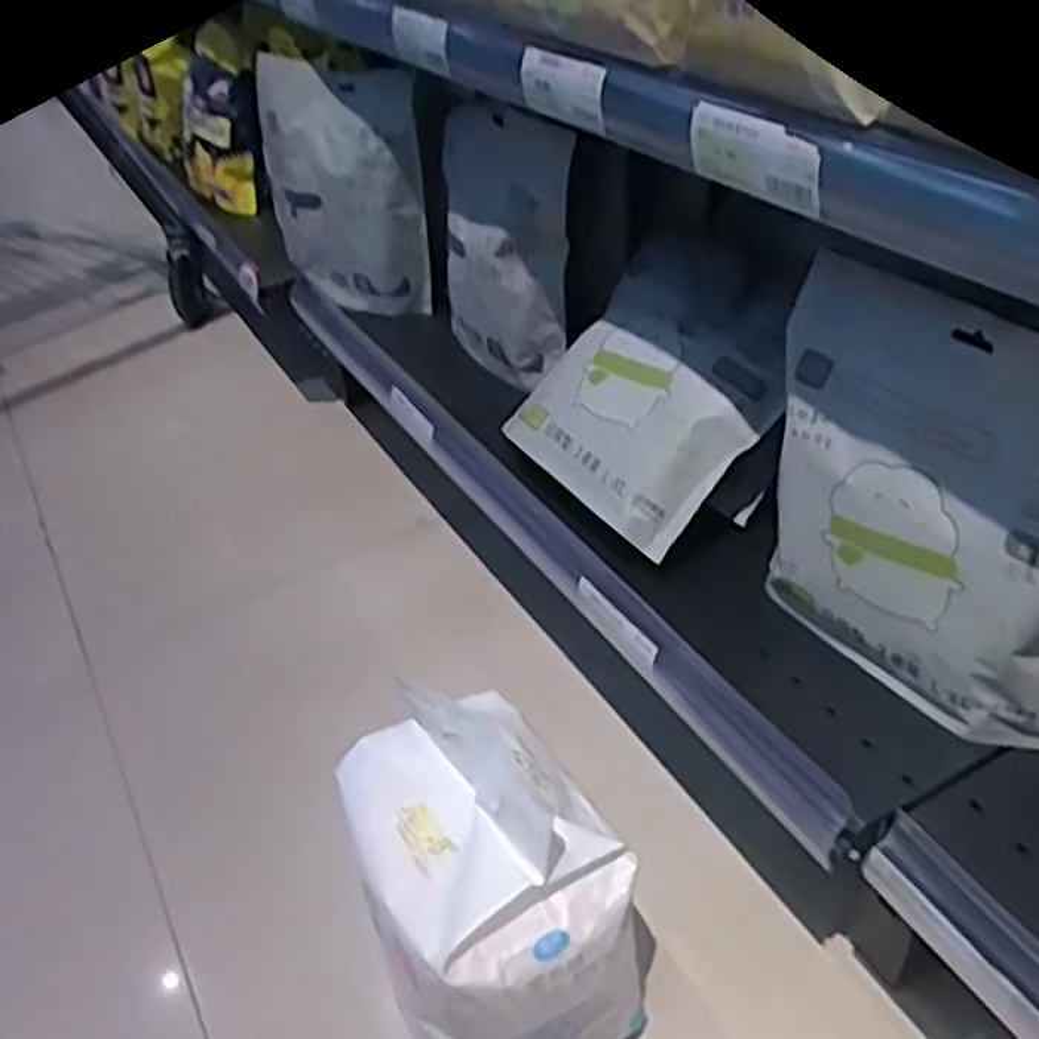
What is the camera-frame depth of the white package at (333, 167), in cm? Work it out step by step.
Edge pixels: (333, 71), (356, 310)
Physical size across the line of sight ≈ 24.5 cm
Size in the image = √((356 − 333)² + (310 − 71)²) = 240 px
Focal length ≈ 1010 px
Depth = focal length × physical size ÷ size in the image = 1010 × 24.5 ÷ 240 = 103.1 cm
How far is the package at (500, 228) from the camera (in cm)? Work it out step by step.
Edge pixels: (510, 108), (499, 378)
Physical size across the line of sight ≈ 23.8 cm
Size in the image = √((510 − 499)² + (378 − 108)²) = 270 px
Depth = focal length × physical size ÷ size in the image = 1010 × 23.8 ÷ 270 = 89.0 cm
